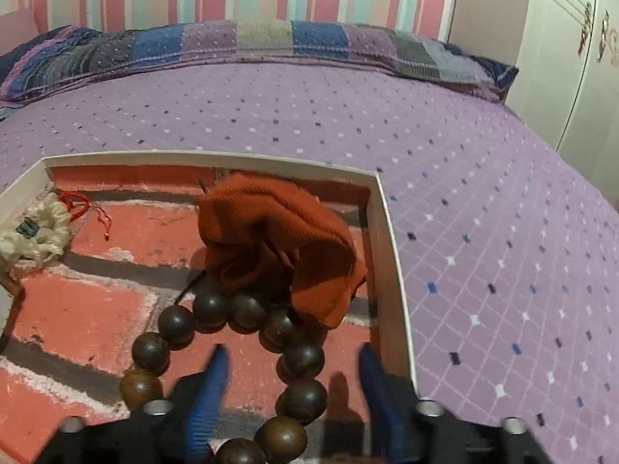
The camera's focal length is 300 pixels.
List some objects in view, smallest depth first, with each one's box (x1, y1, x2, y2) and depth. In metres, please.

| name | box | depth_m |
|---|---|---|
| orange fabric scrunchie | [197, 173, 366, 328] | 0.124 |
| red string | [59, 191, 112, 241] | 0.216 |

